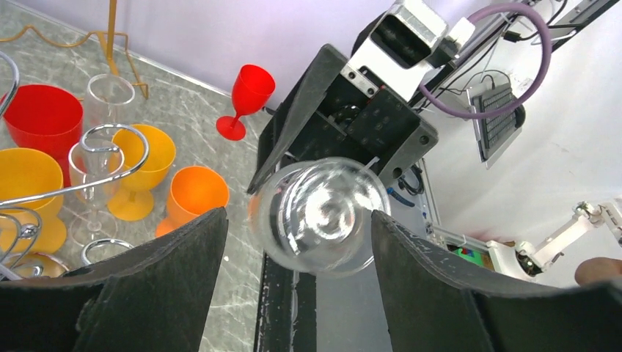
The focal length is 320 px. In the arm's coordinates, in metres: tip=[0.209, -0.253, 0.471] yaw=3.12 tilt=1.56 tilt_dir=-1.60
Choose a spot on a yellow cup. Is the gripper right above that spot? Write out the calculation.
Yellow cup: at (31, 172)
Where the gripper would land: (297, 215)
Error right in the picture ≈ -0.222 m
Error up in the picture ≈ 0.165 m
Picture right, in the arm's axes = (cos(yaw), sin(yaw)) = (cos(3.12), sin(3.12)) = (-1.000, 0.022)
Picture up, in the arm's axes = (-sin(yaw), cos(yaw)) = (-0.022, -1.000)
Move = error right × picture right + error up × picture up = -0.222 × (-1.000, 0.022) + 0.165 × (-0.022, -1.000) = (0.218, -0.170) m
Goal = tip + move = (0.209, -0.253) + (0.218, -0.170) = (0.427, -0.423) m
Distance to move = √(0.218² + (-0.170)²) = 0.276 m
Lined up (within 0.02 m)? 0.276 ≥ 0.02, so no
